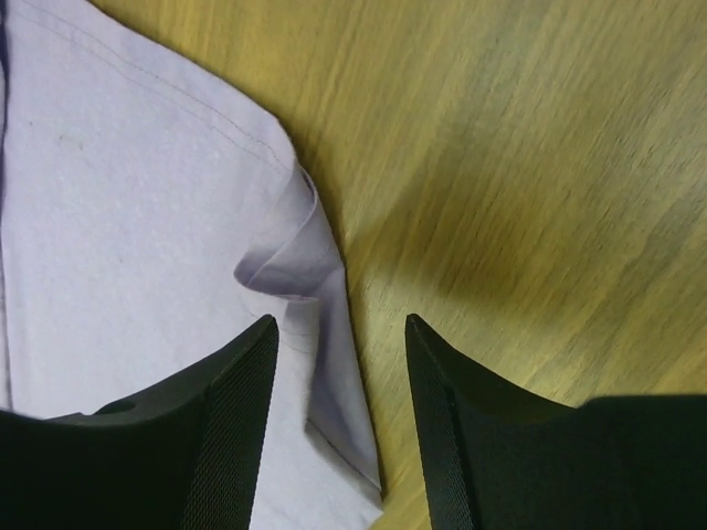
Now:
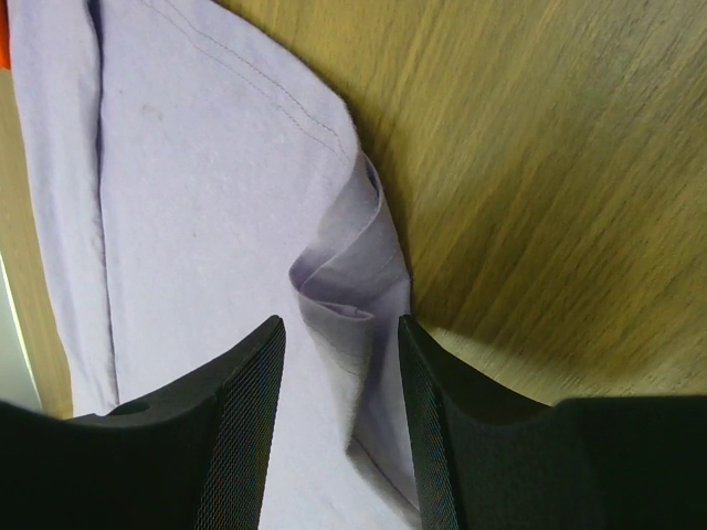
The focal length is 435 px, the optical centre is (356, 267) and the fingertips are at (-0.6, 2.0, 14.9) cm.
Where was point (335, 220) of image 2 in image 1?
[277, 219]
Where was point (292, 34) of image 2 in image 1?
[222, 64]
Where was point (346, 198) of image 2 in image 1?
[287, 198]
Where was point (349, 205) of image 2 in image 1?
[290, 204]
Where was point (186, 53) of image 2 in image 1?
[112, 83]
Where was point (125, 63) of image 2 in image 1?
[37, 95]
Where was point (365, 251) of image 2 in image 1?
[305, 244]
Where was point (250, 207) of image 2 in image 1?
[184, 223]
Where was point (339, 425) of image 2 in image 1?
[296, 405]
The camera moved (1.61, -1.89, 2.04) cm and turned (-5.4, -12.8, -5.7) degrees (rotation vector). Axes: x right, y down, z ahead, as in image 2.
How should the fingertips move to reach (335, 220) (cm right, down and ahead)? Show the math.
Match in image 1: (277, 219)
Lens distortion: small
Corrected for the turn = (277, 219) rotated by (5.4, 12.8, 5.7) degrees = (382, 175)
Parallax in x = 382 - 335 = 47 px
Pixels from centre = 382 - 356 = 26 px
Depth = (focal length * move right - pixels from centre * move ahead) / parallax = (435 * 1.61 - 26 * 2.04) / 47 = (700.35 - 53.04) / 47 = 647.31 / 47 = 13.8 cm
Right of the camera = (x - centre x) * depth / focal length = (335 - 356) * 13.8 / 435 = -0.7 cm
Down from the camera = (y - centre y) * depth / focal length = (220 - 267) * 13.8 / 435 = -1.5 cm
Offset = (right, down, depth) - fingertips = (-0.7, -1.5, 13.8) - (-0.6, 2.0, 14.9) = (-0.1, -3.5, -1.1) cm
Between the fingers? no
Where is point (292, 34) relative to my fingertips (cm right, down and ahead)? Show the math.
Match in image 1: (222, 64)
Lens distortion: small
Corrected for the turn = (222, 64) rotated by (5.4, 12.8, 5.7) degrees = (342, 13)
Parallax in x = 342 - 292 = 50 px
Pixels from centre = 342 - 356 = -14 px
Depth = (focal length * move right - pixels from centre * move ahead) / parallax = (435 * 1.61 - (-14) * 2.04) / 50 = (700.35 - (-28.56)) / 50 = 728.91 / 50 = 14.6 cm
Right of the camera = (x - centre x) * depth / focal length = (292 - 356) * 14.6 / 435 = -2.1 cm
Down from the camera = (y - centre y) * depth / focal length = (34 - 267) * 14.6 / 435 = -7.8 cm
Offset = (right, down, depth) - fingertips = (-2.1, -7.8, 14.6) - (-0.6, 2.0, 14.9) = (-1.5, -9.8, -0.3) cm
Between the fingers? no
